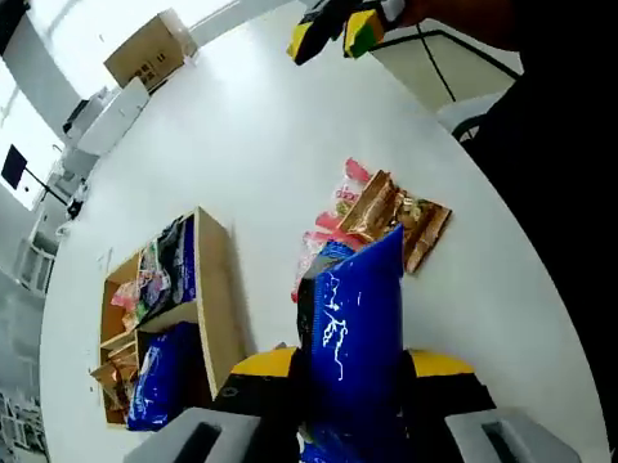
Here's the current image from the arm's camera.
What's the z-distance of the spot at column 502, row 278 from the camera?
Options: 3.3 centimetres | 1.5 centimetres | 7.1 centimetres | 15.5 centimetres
15.5 centimetres
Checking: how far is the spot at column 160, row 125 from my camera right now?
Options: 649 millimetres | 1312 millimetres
649 millimetres
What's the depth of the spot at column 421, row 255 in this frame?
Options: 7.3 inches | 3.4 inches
7.3 inches
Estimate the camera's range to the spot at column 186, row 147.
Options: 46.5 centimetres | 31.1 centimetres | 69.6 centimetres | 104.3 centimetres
46.5 centimetres
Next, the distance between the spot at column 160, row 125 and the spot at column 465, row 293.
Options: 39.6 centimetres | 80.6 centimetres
80.6 centimetres
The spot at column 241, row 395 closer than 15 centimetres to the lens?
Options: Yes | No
Yes
